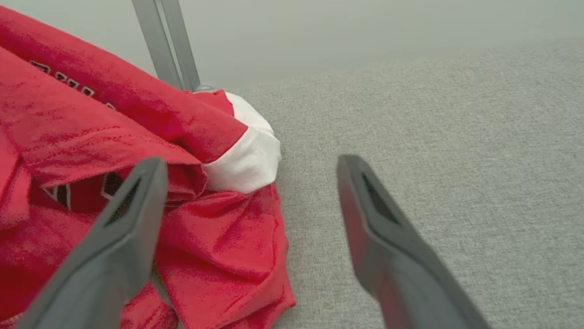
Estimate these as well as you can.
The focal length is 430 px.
Is the distance from the camera to point x=11, y=96 smaller than the distance from the camera to point x=313, y=152? Return JSON.
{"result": true}
What's nearer the camera in this picture, point x=571, y=40 or point x=256, y=178? Return JSON.
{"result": "point x=256, y=178"}
Check whether the distance from the camera to point x=205, y=272 exceeds 88 millimeters. Return JSON.
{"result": true}
I'd like the distance from the camera to point x=110, y=233. [mm] Roughly is fine. Return JSON.
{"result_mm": 79}
depth from camera for point x=567, y=21
[mm] Roughly is fine. Return JSON.
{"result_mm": 738}
